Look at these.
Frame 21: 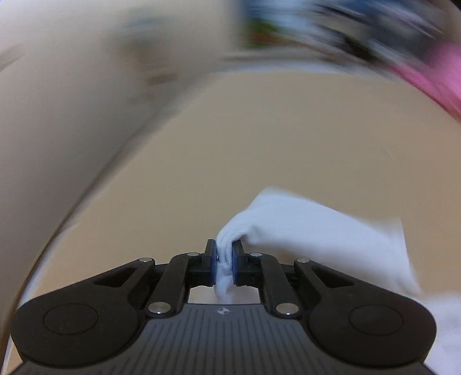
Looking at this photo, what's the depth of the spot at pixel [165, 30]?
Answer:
Estimated at 1.27 m.
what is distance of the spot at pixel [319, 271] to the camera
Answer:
I'd estimate 0.09 m.
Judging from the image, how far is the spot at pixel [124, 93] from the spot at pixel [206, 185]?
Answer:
About 1.59 m, straight-line.
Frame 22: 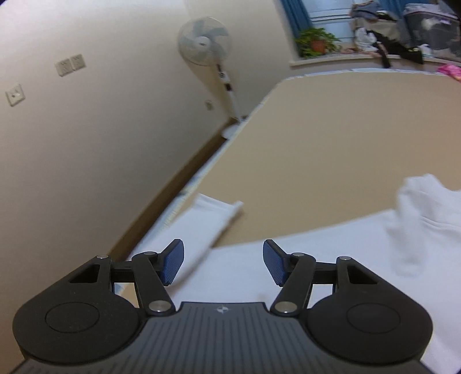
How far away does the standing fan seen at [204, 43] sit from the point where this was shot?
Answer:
Around 1.41 m.
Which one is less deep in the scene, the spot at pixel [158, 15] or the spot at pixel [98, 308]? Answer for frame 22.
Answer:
The spot at pixel [98, 308], by the look of it.
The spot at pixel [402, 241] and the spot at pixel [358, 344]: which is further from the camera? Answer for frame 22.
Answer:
The spot at pixel [402, 241] is the farther one.
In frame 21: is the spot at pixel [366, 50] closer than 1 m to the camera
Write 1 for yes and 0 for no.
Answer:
0
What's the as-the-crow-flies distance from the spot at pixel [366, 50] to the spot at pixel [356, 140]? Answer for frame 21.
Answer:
roughly 1.59 m
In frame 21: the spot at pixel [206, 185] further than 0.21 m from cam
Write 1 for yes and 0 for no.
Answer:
1
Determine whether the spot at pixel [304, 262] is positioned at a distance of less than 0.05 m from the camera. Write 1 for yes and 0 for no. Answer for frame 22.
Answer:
0
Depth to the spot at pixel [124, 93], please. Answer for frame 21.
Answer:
Roughly 1.52 m from the viewpoint.
